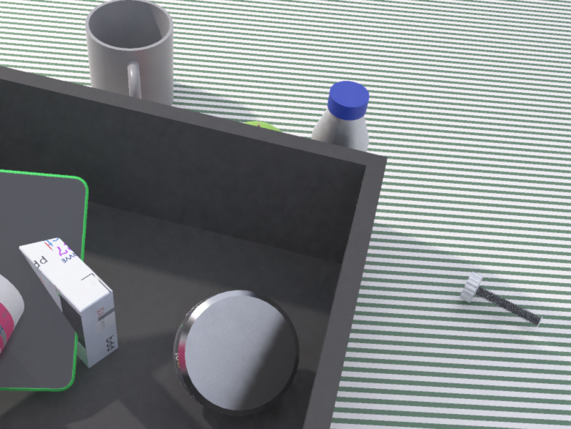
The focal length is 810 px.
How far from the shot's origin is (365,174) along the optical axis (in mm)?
586

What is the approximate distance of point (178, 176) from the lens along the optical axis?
64.7 centimetres

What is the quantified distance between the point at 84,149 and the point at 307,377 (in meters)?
0.25

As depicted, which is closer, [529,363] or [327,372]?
[327,372]

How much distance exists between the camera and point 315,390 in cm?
46.6

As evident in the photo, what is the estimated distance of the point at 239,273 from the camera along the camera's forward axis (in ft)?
2.17

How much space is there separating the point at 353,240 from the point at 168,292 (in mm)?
175

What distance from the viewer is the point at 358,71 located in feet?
2.80

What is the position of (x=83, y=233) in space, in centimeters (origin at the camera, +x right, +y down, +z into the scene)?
(-14.4, 1.4, 58.2)

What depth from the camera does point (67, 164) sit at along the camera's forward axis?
66.7cm

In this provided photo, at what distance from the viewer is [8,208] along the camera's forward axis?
569 millimetres

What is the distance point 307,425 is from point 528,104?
51.8cm

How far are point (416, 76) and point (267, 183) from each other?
301 millimetres

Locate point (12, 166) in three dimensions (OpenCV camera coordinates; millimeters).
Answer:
(-230, -40, 686)

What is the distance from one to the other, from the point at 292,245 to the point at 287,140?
11.1 centimetres

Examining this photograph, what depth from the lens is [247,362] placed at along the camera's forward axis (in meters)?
0.56

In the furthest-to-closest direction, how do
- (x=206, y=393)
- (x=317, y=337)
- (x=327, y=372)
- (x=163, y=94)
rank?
(x=163, y=94)
(x=317, y=337)
(x=206, y=393)
(x=327, y=372)

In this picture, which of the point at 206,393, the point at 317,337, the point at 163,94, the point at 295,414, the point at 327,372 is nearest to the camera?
the point at 327,372

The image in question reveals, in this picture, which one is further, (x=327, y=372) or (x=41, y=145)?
(x=41, y=145)

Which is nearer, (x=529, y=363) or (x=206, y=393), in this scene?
(x=206, y=393)

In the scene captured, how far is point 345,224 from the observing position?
0.64 metres

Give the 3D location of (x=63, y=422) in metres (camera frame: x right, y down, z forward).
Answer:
(-0.153, 0.144, 0.562)

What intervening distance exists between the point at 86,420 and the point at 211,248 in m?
0.18
